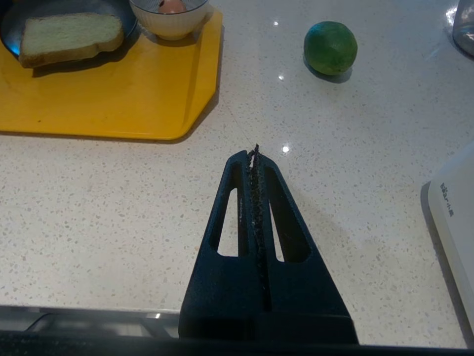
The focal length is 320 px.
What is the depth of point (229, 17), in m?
0.504
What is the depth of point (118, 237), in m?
0.321
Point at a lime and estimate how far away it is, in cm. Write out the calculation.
Pixel: (330, 46)
Endpoints: (330, 21), (330, 75)
Size in pixels = 75 - 21 = 54 px
True size: about 6.8 cm
Distance = focal length * true size / size in pixels = 320 * 6.8 / 54 = 40.3 cm
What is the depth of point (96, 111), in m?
0.408
